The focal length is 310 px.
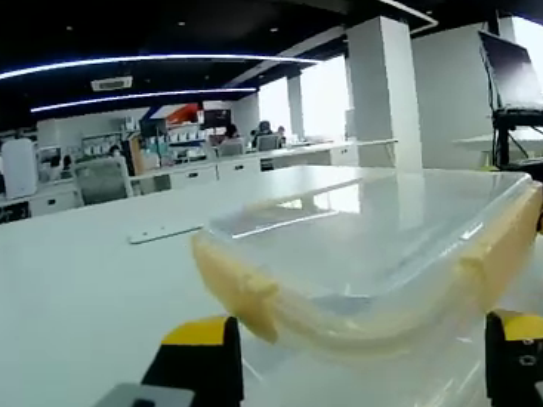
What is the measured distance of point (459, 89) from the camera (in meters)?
3.83

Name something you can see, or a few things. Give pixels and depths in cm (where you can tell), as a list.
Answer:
- yellowish latch [240,290]: 9.8 cm
- storage box [373,249]
- worktop [25,293]

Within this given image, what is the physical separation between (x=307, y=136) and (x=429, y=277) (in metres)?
5.63

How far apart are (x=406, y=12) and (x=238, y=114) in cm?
395.3

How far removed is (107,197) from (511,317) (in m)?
2.26

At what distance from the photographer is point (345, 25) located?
421.1 cm

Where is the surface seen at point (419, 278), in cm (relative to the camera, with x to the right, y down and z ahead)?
(4.0, 2.2, 7.9)

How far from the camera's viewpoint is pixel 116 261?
379mm

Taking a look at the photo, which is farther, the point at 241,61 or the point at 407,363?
the point at 241,61

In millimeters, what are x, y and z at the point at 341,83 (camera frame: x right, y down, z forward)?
(1141, -2073, 5032)

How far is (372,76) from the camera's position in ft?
13.22

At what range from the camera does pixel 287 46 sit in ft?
17.04

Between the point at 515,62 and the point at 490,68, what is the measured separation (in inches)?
7.04

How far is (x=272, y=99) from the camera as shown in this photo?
5960 mm

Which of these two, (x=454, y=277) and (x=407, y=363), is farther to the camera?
(x=407, y=363)

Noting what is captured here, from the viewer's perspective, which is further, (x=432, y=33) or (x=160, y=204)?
(x=432, y=33)

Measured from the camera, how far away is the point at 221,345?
0.295ft

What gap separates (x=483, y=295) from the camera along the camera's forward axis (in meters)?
0.08
